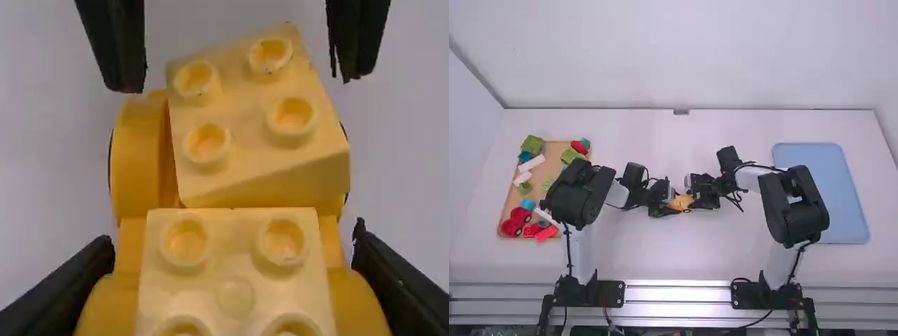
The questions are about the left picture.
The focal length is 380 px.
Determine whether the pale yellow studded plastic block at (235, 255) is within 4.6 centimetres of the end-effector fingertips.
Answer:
yes
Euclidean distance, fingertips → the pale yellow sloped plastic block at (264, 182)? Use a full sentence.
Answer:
The pale yellow sloped plastic block at (264, 182) sits 0.032 metres from the gripper's fingertips.
